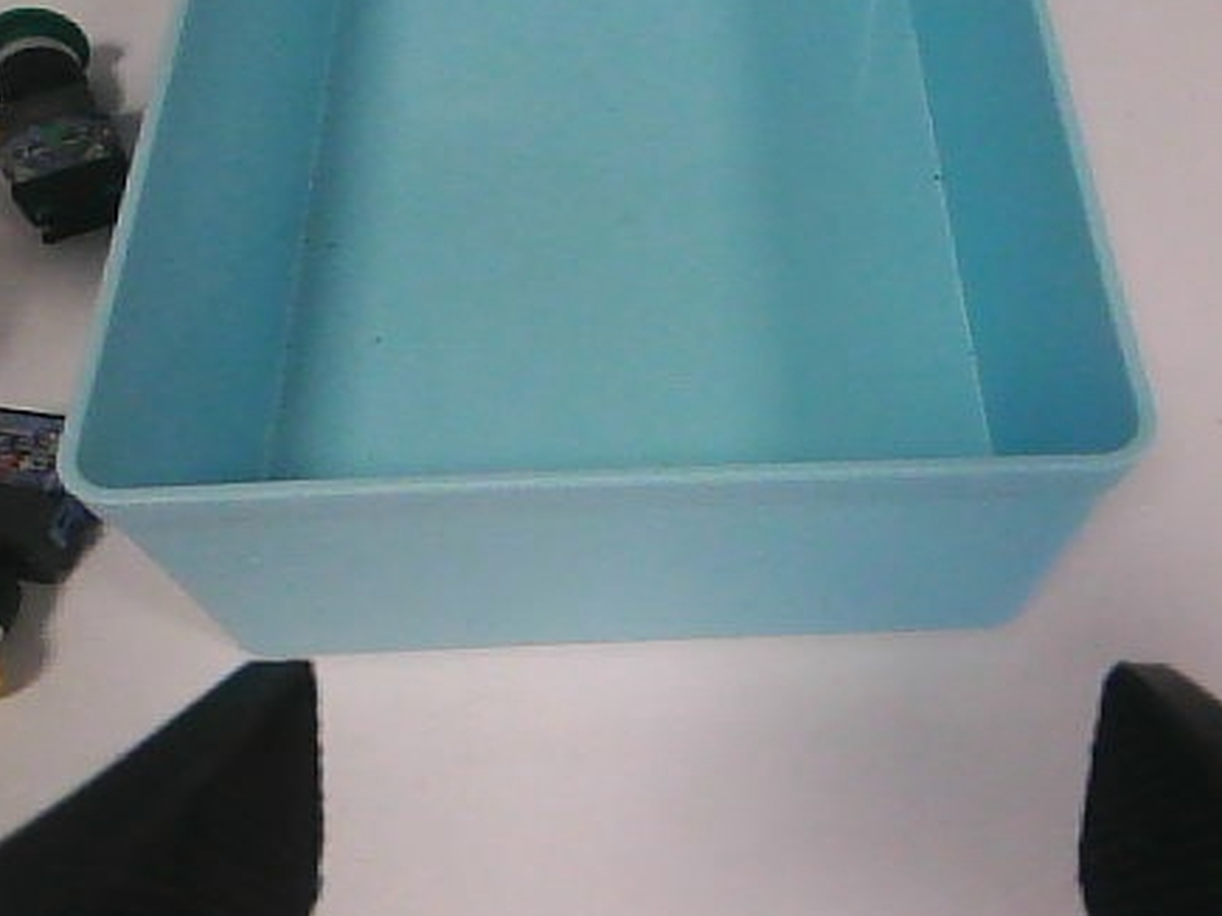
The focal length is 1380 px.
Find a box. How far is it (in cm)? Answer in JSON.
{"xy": [611, 265], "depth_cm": 45.8}
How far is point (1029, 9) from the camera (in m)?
0.379
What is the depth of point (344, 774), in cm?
37.2
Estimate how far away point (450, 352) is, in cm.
43.8
